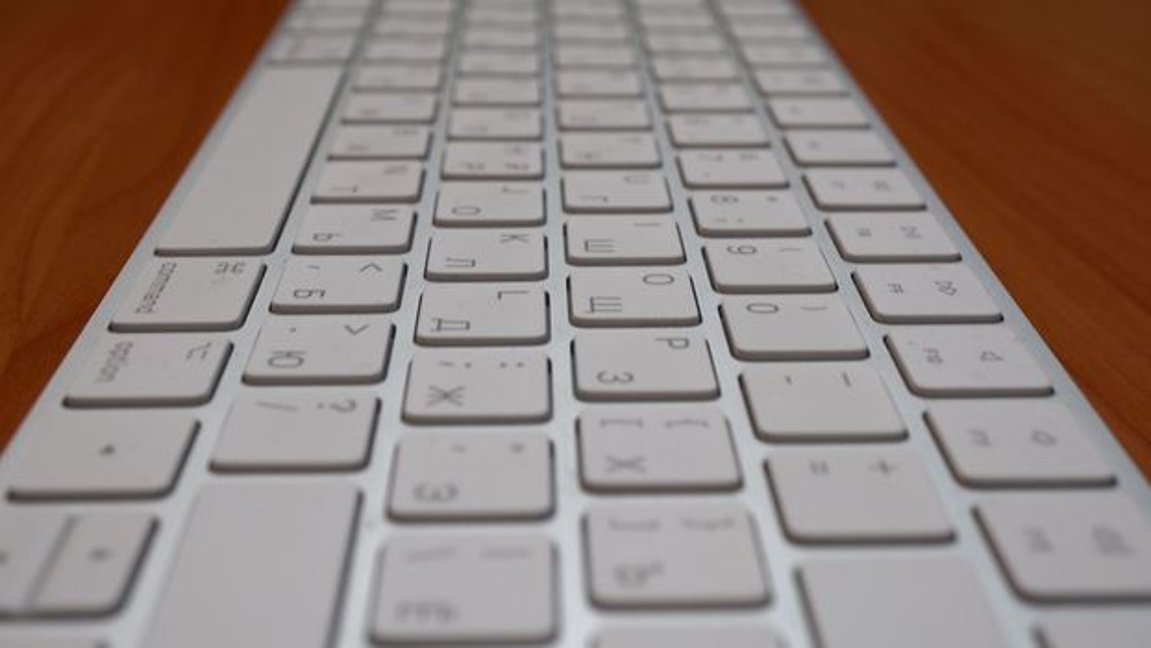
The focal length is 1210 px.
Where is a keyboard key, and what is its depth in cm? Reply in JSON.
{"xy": [102, 456], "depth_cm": 11.8}
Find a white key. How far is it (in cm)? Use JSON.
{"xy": [1016, 445], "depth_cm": 12.2}
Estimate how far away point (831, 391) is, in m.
0.13
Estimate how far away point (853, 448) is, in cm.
12.2
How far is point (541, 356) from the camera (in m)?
0.13
